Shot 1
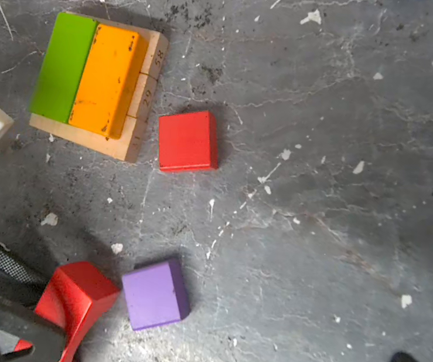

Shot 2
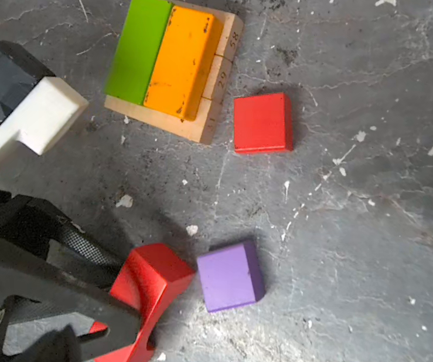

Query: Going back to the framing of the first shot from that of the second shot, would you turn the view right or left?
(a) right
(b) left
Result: (a) right
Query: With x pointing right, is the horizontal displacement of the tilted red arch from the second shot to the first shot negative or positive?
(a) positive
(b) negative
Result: (b) negative
